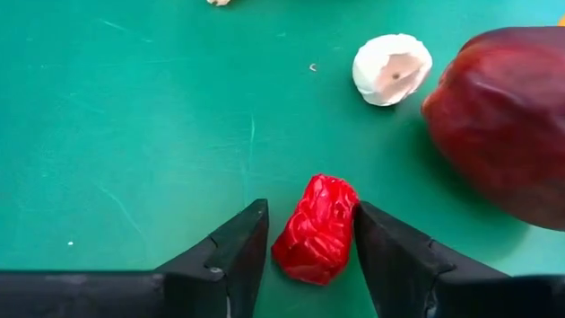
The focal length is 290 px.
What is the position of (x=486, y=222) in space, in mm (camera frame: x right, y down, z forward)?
(83, 26, 115)

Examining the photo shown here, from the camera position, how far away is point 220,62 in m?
0.139

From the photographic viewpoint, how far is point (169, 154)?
0.114 m

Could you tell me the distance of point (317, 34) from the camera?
0.156 metres

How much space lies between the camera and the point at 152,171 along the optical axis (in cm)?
11.0

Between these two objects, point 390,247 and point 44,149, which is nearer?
point 390,247

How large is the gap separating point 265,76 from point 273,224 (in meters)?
0.070

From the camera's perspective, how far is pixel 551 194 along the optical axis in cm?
8.8

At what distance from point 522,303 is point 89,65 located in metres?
0.163

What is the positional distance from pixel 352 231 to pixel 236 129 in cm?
6.2

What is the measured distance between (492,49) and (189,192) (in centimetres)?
11.7

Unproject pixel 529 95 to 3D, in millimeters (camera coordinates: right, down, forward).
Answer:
(74, -19, 86)

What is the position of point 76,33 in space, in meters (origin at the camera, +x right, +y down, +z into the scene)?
(-0.097, -0.059, 0.138)

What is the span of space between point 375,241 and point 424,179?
5.0 centimetres

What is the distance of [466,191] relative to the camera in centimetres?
12.1

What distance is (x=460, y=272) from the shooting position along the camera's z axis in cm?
5.8

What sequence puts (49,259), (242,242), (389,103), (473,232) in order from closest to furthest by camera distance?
(242,242) < (49,259) < (473,232) < (389,103)

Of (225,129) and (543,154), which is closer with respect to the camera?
(543,154)

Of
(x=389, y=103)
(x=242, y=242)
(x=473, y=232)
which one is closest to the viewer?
(x=242, y=242)

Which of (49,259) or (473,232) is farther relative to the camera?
(473,232)

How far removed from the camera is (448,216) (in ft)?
0.374

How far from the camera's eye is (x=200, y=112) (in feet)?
0.409

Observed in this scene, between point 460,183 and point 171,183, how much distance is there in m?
0.118
